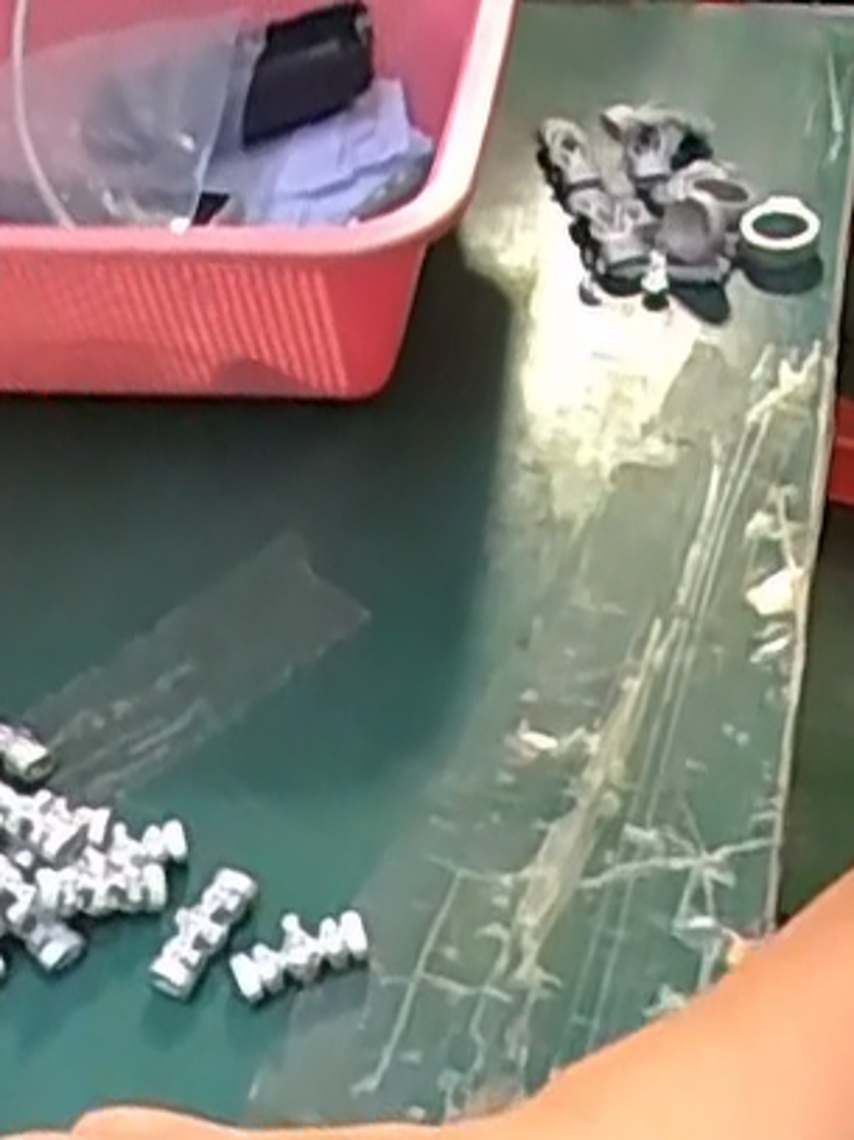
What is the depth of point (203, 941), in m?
0.363
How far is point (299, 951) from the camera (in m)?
0.356
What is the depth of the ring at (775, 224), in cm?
55.9
